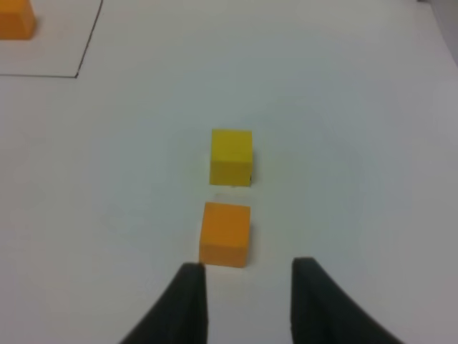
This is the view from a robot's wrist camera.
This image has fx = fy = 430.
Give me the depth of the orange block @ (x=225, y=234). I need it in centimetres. The orange block @ (x=225, y=234) sits 36.3 centimetres from the camera.
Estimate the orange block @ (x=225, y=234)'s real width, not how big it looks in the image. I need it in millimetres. In reality, the orange block @ (x=225, y=234) is 39 millimetres wide.
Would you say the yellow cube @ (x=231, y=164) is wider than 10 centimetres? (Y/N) N
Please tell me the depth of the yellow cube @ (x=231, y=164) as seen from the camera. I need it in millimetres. The camera is separated from the yellow cube @ (x=231, y=164) by 415 millimetres.
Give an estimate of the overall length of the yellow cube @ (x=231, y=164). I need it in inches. The longest measurement of the yellow cube @ (x=231, y=164) is around 2.2 inches.
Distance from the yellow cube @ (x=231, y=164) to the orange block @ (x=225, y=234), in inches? A straight line from the orange block @ (x=225, y=234) to the yellow cube @ (x=231, y=164) would be 3.1 inches long.
